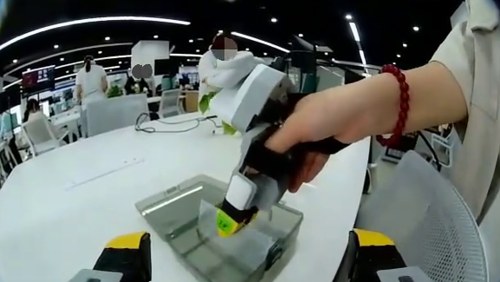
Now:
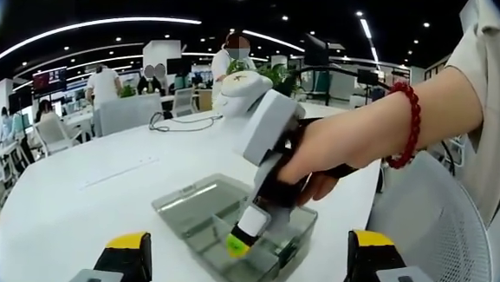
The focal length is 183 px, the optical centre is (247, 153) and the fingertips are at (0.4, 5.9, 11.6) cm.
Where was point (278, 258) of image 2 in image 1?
[264, 258]
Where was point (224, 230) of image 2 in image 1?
[209, 231]
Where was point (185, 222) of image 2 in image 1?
[169, 224]
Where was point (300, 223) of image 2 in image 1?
[284, 225]
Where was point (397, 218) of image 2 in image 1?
[385, 219]
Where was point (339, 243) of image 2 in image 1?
[325, 246]
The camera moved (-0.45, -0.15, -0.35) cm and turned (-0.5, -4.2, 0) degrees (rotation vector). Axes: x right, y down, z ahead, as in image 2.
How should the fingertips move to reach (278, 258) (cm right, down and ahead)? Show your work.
Match in image 1: (264, 258)
Lens distortion: too large to triangulate
Depth ≈ 17.5 cm
Right of the camera ≈ 3.4 cm
Down from the camera ≈ 11.5 cm
From the fingertips = (right, down, depth) - fingertips = (3.4, 11.5, 17.5) - (0.4, 5.9, 11.6) = (3.0, 5.6, 5.9) cm
Between the fingers? no
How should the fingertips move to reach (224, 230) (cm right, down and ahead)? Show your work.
Match in image 1: (209, 231)
Lens distortion: small
With the camera's turn undone = (209, 231) rotated by (0.5, 4.2, 0) degrees = (223, 228)
Disparity in y = 228 - 230 = -2 px, too small to triangulate
Depth ≈ 22.8 cm
Right of the camera ≈ -3.1 cm
Down from the camera ≈ 10.3 cm
From the fingertips = (right, down, depth) - fingertips = (-3.1, 10.3, 22.8) - (0.4, 5.9, 11.6) = (-3.5, 4.4, 11.2) cm
Between the fingers? no
